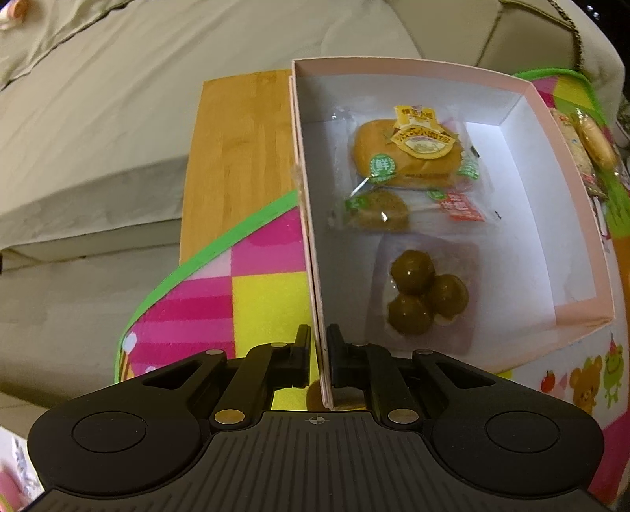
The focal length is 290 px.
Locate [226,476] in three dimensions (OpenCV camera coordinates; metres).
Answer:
(-0.015, 0.036, 0.044)

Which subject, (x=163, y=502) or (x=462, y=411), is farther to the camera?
(x=462, y=411)

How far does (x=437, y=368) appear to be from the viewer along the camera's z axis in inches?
3.31

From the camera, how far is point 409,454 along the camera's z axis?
4.9cm

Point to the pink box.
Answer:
(545, 118)

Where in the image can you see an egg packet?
(427, 293)

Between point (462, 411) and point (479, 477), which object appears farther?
point (462, 411)

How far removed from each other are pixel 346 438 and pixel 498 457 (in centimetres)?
3.5

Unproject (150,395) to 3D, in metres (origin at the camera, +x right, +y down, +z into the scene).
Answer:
(-0.043, 0.031, 0.067)

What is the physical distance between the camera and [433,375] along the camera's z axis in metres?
0.08

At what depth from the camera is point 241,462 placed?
49 millimetres

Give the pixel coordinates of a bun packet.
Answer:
(409, 155)

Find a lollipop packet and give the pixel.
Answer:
[397, 208]

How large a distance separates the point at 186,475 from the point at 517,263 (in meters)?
0.26

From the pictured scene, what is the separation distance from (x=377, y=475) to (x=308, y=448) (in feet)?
0.05

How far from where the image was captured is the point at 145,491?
36 millimetres

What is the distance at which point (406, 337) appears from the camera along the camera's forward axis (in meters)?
0.18

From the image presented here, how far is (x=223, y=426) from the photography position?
0.06 m

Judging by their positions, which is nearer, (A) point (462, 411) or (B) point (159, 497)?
(B) point (159, 497)

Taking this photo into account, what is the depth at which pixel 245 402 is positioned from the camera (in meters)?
0.07

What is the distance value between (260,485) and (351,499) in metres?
0.02
